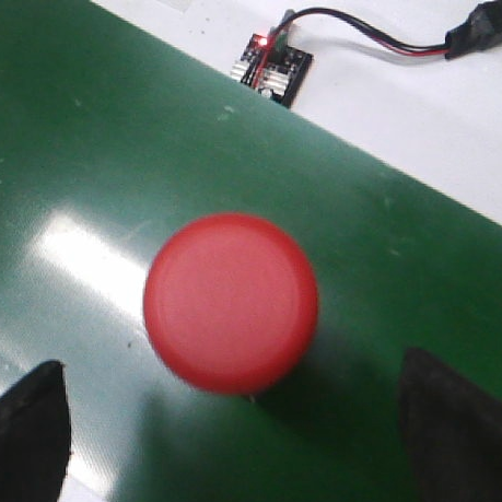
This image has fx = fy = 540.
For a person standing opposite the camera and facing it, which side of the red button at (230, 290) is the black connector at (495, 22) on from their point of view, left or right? left
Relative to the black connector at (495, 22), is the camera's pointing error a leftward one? yes
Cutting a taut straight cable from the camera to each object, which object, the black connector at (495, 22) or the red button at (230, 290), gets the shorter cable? the red button
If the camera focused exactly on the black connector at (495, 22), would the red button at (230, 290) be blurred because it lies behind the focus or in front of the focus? in front of the focus
